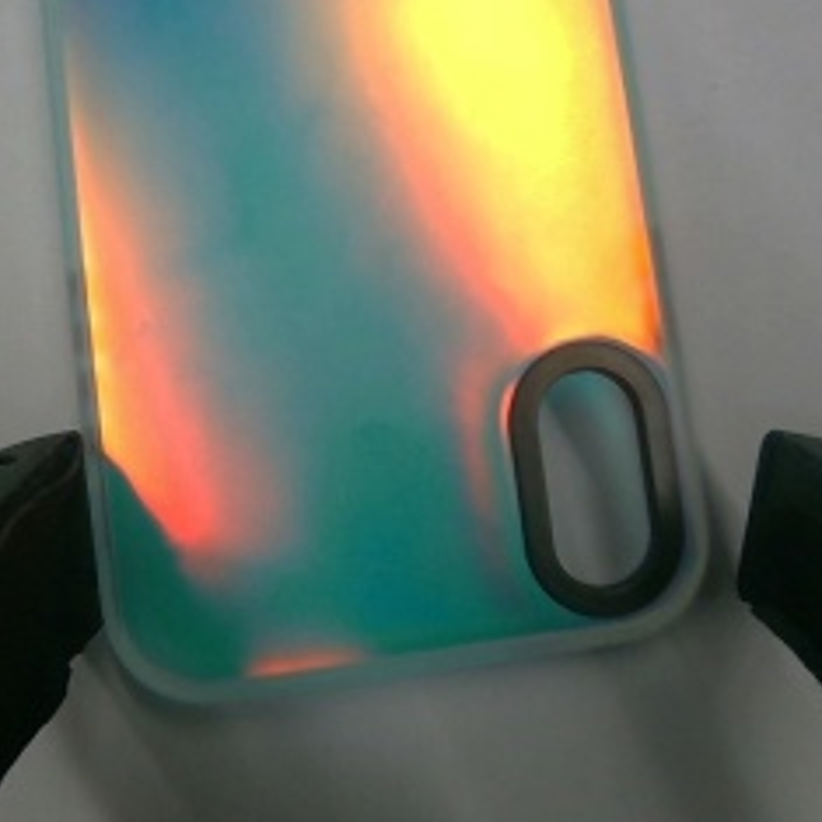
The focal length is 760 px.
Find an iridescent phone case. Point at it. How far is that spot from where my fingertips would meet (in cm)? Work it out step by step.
Where the fingertips would meet: pixel (408, 460), depth ≈ 11.2 cm
Iridescent phone case: pixel (362, 313), depth ≈ 10.4 cm
Ahead = object depth − fingertip depth = 10.4 − 11.2 = -0.8 cm
Right of the fingertips ≈ -0.7 cm
Down from the fingertips ≈ -2.1 cm
Straight-line distance = √(ahead² + right² + down²) = √((-0.8)² + (-0.7)² + (-2.1)²) = 2.4 cm
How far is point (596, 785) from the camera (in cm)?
9.9
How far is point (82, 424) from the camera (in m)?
0.10
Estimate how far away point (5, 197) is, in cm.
10.5
